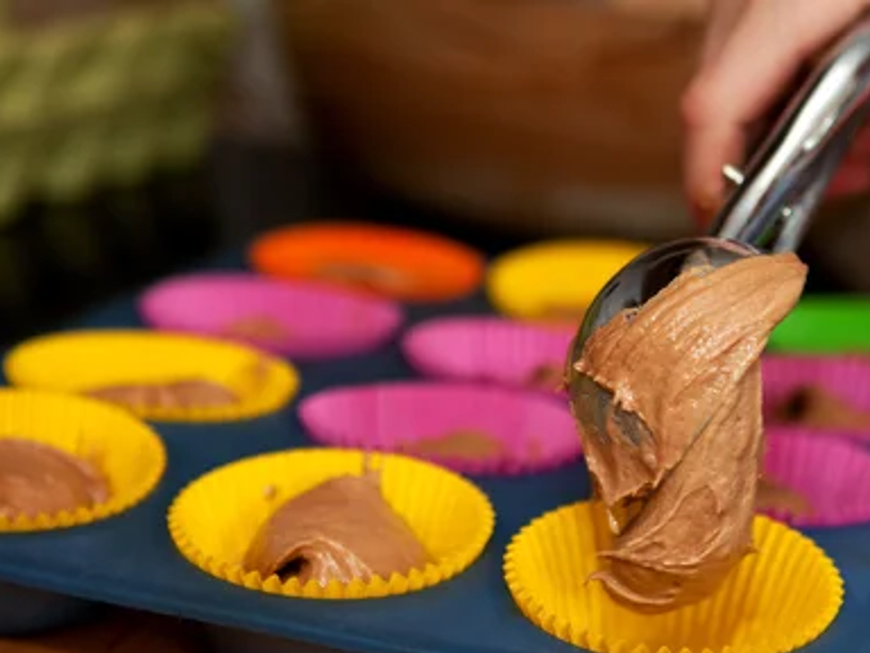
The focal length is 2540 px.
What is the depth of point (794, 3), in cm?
60.2
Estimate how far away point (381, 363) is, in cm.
66.8
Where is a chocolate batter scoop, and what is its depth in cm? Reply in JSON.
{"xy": [683, 427], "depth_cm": 51.2}
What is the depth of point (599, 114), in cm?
75.4
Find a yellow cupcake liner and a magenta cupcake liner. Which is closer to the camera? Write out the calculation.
Yellow cupcake liner: at (678, 635), depth: about 55.7 cm
Magenta cupcake liner: at (445, 418), depth: about 63.7 cm
Depths: 55.7 < 63.7
Closer to the camera: yellow cupcake liner
